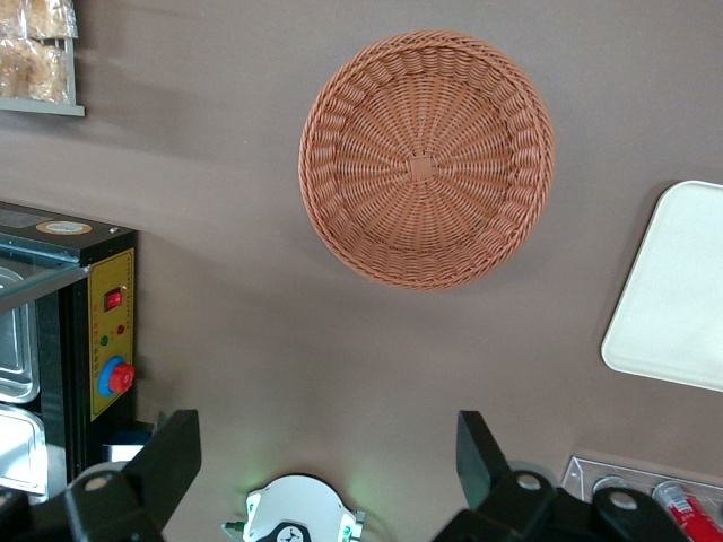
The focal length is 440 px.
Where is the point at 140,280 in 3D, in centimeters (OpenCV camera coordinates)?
(-33.4, 0.6, 65.0)

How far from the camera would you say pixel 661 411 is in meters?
0.63

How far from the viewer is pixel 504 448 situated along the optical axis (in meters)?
0.68

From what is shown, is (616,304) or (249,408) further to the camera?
(249,408)

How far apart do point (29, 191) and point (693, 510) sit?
3.409 feet

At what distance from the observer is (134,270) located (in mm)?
643

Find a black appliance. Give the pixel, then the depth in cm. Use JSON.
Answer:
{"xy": [102, 339], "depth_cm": 58.7}

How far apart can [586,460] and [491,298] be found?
30.6 centimetres

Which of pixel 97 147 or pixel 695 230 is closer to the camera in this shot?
pixel 695 230

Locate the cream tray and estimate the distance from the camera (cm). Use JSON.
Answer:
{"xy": [679, 294], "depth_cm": 57.3}

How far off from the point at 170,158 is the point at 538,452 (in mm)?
688

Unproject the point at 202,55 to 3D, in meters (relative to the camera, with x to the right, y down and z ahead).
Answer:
(-0.203, -0.277, 0.546)

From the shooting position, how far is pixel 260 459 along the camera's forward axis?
2.395 ft

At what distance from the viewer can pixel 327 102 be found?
19.63 inches

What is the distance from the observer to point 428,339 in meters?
0.63

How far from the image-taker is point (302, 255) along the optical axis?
0.61m

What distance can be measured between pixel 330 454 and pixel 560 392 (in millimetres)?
371

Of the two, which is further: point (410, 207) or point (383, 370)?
point (383, 370)

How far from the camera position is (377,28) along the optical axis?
1.696 ft

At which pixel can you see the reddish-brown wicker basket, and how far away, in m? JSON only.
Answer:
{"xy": [427, 158], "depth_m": 0.541}
